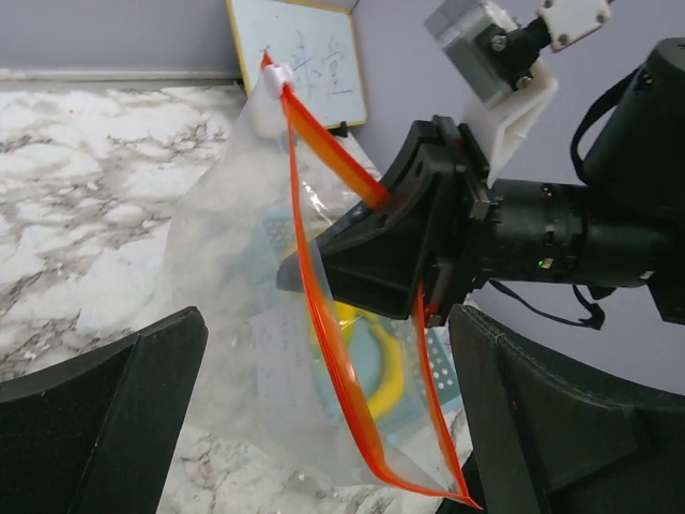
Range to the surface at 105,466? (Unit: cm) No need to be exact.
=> I'd estimate 9 cm.
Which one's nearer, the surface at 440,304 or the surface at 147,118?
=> It looks like the surface at 440,304 is nearer.
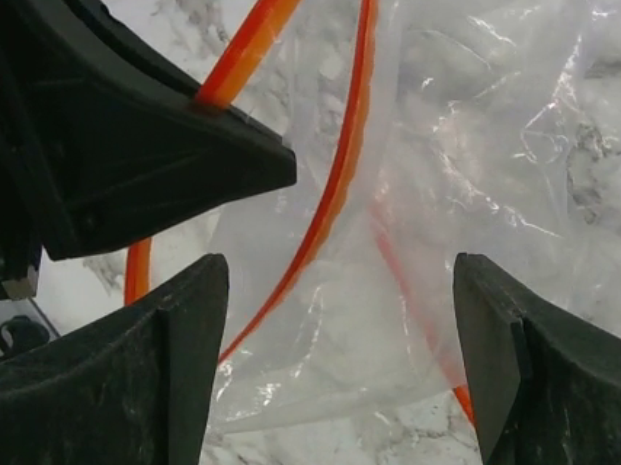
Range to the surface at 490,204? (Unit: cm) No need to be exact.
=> I'd estimate 38 cm.
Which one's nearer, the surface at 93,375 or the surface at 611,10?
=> It looks like the surface at 93,375 is nearer.
